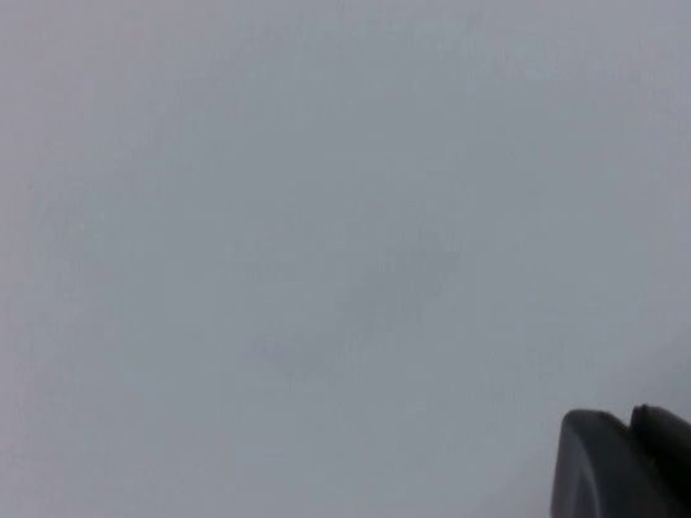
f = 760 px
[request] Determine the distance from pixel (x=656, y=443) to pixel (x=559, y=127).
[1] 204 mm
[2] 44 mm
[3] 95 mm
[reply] 1
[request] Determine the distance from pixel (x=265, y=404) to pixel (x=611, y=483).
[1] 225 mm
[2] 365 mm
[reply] 1
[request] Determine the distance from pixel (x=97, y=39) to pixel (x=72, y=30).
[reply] 10 mm.
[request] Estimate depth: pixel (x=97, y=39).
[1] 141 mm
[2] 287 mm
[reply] 2
